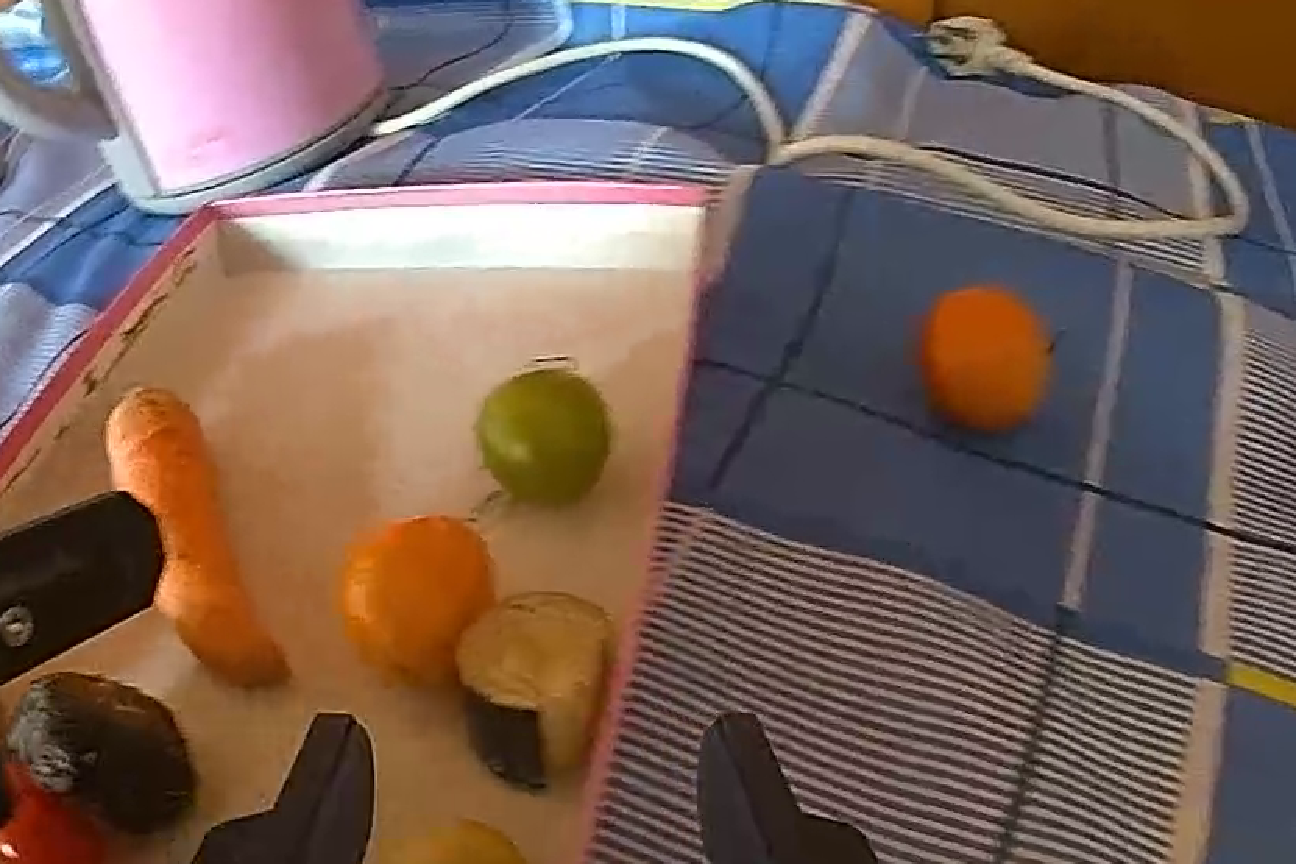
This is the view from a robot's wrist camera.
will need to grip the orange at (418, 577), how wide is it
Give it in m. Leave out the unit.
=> 0.029
